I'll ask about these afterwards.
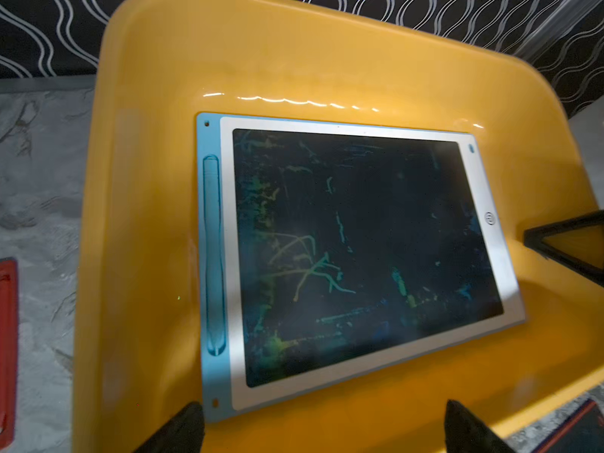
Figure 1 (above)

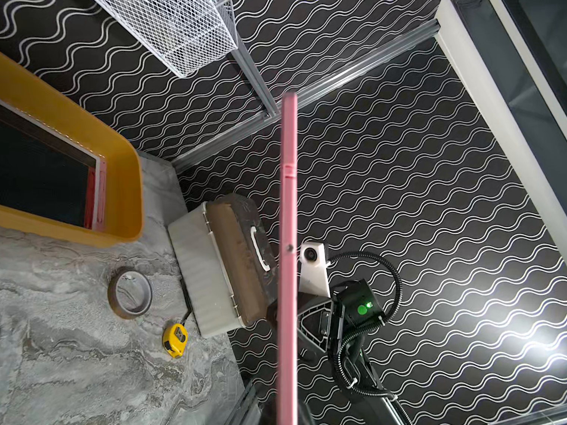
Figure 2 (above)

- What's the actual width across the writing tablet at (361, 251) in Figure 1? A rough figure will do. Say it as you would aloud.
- Twenty centimetres.
